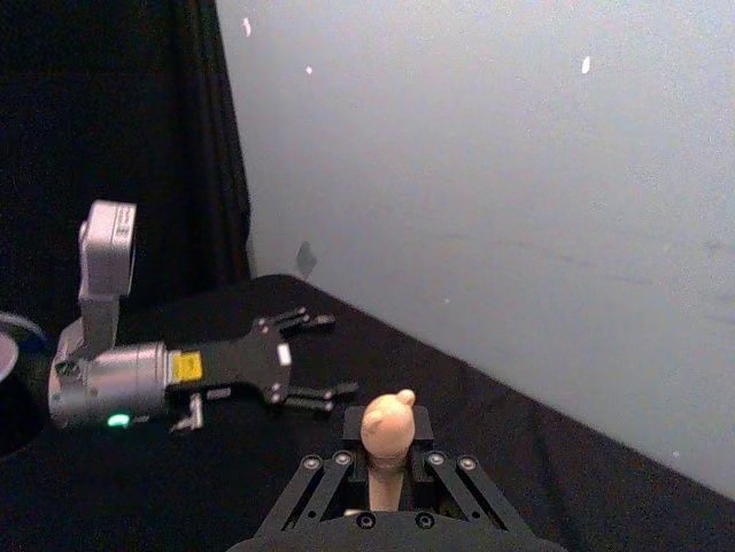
Question: how much further back is the spot at [113, 108] compared to the spot at [348, 366]
[metres] Answer in a sentence.
Answer: The depth gap between the spot at [348, 366] and the farther spot at [113, 108] is 0.220 m.

Question: Depth ordering question: the spot at [191, 505] in front of the spot at [434, 413] relative to the camera? Yes or no?
Answer: Yes.

Question: Is the spot at [69, 416] nearer the camera than the spot at [257, 194], or is it the reverse? Answer in a sentence.
Answer: Between the spot at [257, 194] and the spot at [69, 416], the nearer to the camera turns out to be the spot at [69, 416].

